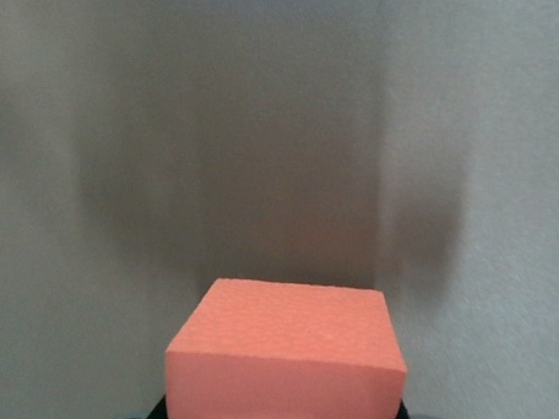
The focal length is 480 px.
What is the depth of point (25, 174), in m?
0.193
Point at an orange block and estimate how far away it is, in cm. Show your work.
Position in the image: (287, 373)
Edges: (167, 396), (399, 398)
Size in pixels = √((399 − 167)² + (398 − 396)²) = 232 px
Physical size ≈ 5.7 cm
Depth = focal length × physical size / size in pixels = 480 × 5.7 / 232 = 11.8 cm
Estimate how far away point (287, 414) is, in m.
0.116
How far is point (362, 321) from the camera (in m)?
0.139
